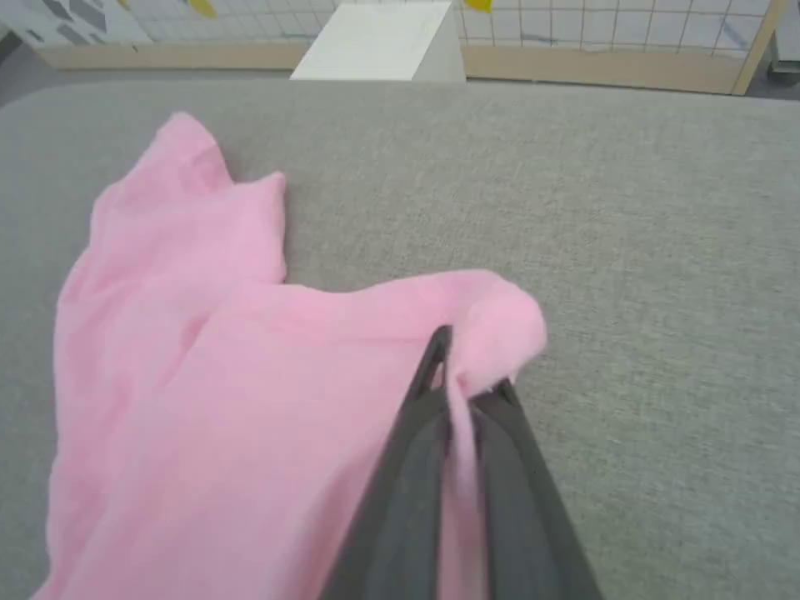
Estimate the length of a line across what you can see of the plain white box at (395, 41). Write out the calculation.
Actual size ~ 25.2 cm
Opposite edges: (313, 41), (459, 41)
Size in pixels = 459 - 313 = 146 px
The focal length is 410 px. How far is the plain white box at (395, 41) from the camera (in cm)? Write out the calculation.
Depth = focal length * actual size / size in pixels = 410 * 25.2 / 146 = 70.8 cm
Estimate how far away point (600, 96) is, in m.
0.23
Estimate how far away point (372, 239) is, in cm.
20.0
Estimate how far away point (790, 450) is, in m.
0.13
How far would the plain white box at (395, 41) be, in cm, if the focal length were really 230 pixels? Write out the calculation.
Depth = focal length * actual size / size in pixels = 230 * 25.2 / 146 = 39.7 cm
